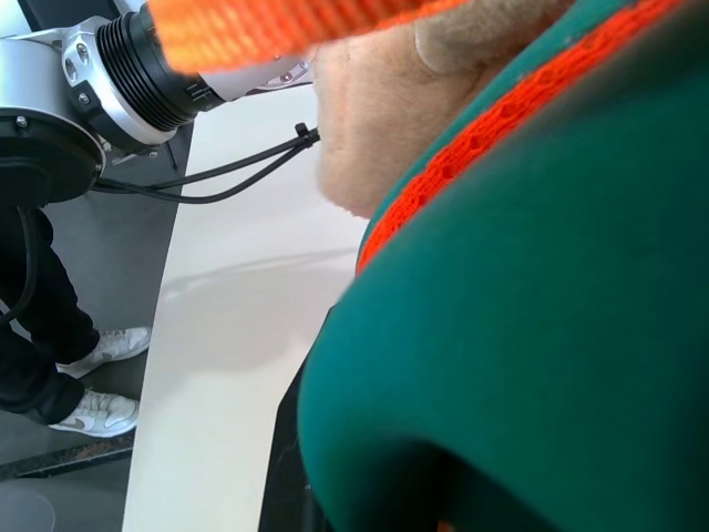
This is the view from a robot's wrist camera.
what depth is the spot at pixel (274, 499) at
2.4 inches
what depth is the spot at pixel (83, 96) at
8.0 inches
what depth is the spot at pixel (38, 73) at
7.9 inches
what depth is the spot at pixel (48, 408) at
33.4 inches
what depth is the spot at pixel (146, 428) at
12.0 inches
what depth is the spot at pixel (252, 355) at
13.0 inches
